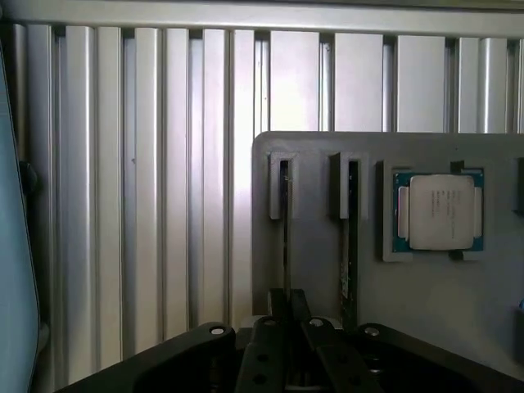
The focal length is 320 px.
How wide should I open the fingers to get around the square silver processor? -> 4.7 cm
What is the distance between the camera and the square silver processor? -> 17.6 cm
